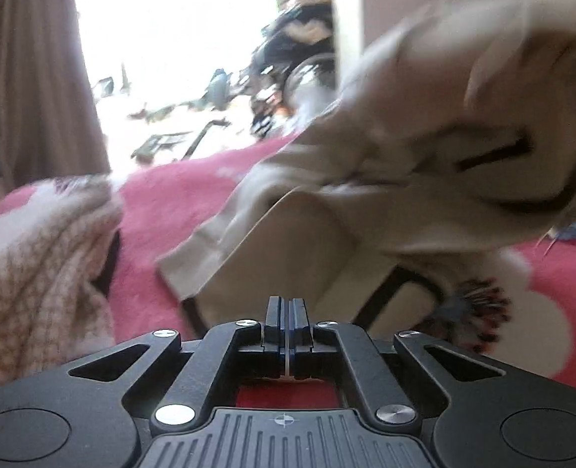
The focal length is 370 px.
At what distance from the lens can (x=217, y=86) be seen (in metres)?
2.134

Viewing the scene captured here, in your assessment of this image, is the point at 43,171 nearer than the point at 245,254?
No

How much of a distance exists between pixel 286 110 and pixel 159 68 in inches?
53.92

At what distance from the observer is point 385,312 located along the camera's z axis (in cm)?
26.2

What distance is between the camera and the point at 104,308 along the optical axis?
0.990 feet

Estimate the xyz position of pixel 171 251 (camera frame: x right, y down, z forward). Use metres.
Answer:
(-0.126, 0.020, 0.391)

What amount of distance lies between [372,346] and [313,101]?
6.250 feet

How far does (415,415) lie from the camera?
0.204 ft

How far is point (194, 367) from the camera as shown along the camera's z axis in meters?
0.080

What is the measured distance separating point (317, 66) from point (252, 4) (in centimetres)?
131.4

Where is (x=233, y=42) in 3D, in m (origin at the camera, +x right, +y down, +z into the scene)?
(-0.448, -1.578, 2.784)

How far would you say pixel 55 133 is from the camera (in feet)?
4.047

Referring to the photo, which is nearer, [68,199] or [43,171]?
[68,199]

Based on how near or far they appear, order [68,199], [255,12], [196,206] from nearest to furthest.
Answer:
[68,199] < [196,206] < [255,12]

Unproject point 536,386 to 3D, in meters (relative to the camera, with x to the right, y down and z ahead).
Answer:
(0.054, 0.034, 0.064)

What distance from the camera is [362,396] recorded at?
0.069 metres

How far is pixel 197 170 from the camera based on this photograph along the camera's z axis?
23.28 inches

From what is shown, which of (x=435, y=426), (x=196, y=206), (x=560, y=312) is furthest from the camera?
(x=196, y=206)

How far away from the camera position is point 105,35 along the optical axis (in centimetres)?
243.0

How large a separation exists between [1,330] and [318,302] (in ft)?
0.826

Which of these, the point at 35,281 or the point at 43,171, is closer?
the point at 35,281

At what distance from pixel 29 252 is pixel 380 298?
0.282m

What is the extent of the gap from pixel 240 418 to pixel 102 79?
2.038m
